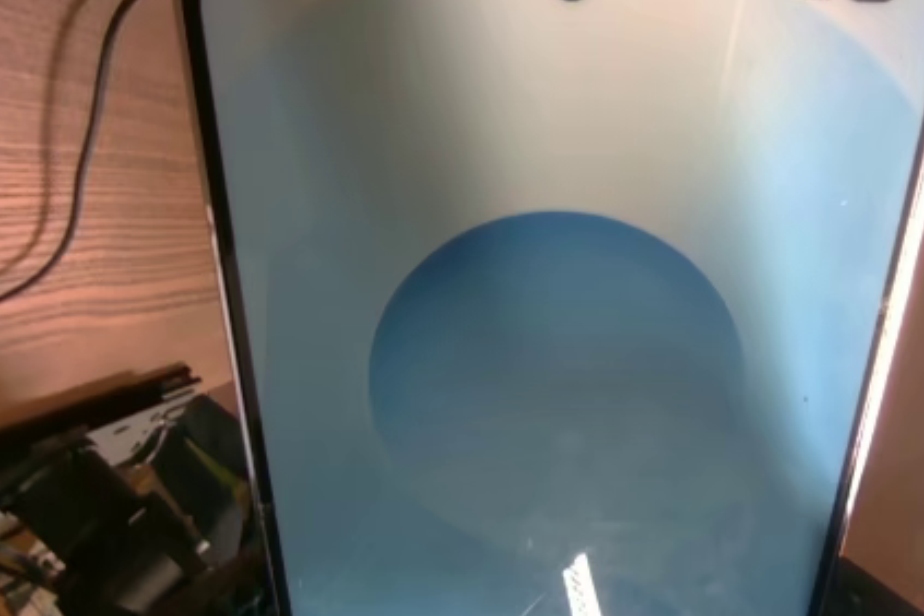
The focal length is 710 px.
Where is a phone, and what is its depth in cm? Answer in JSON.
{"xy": [573, 149], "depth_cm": 7.0}
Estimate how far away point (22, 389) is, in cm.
44.8
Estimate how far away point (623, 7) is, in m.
0.06
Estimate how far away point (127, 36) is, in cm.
31.6
